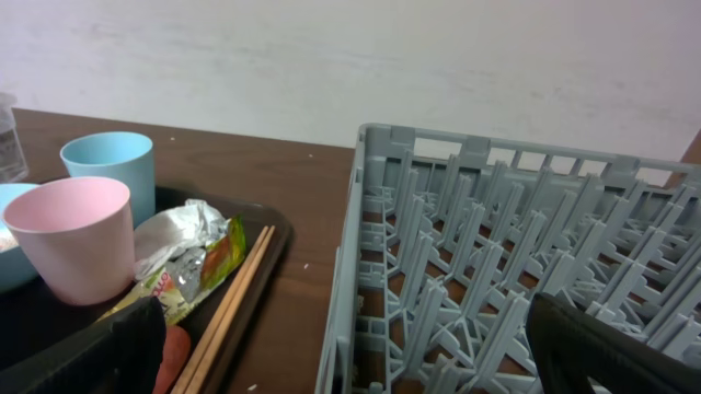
<question>How long is it, the pink cup?</question>
<answer>0.100 meters</answer>
